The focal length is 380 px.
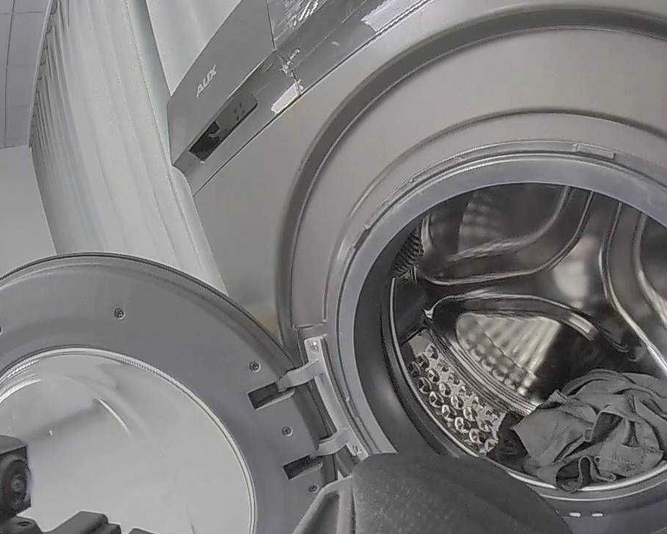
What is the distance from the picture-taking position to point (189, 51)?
1.049 meters

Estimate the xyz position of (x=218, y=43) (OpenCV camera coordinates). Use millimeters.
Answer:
(-112, -215, 333)

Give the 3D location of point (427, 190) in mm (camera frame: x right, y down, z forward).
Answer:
(59, -49, 236)

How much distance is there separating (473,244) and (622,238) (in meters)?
0.210

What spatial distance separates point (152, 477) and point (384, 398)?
9.23 inches

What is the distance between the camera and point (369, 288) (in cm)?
30.8

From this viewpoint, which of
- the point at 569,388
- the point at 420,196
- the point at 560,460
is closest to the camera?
the point at 420,196

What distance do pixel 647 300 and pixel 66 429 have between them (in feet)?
2.130

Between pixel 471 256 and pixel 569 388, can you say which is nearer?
pixel 569 388

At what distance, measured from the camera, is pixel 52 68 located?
2.394 meters

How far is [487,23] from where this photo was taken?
179mm

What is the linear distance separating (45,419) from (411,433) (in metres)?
0.353

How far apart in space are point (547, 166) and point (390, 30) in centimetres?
12.5

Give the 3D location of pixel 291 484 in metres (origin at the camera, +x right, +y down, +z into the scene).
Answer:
(-0.041, 0.205, 0.331)

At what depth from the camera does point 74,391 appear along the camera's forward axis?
30.1cm

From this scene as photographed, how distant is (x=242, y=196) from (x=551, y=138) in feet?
0.891

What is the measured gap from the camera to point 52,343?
0.302 metres

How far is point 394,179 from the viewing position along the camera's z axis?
26.0 centimetres

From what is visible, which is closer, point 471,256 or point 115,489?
point 115,489

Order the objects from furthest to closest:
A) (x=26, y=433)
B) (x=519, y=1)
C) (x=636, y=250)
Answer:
(x=636, y=250)
(x=26, y=433)
(x=519, y=1)

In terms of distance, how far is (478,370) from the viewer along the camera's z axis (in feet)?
1.952

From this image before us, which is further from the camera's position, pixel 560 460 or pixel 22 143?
pixel 22 143

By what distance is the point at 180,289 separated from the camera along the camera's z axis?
33.2 centimetres
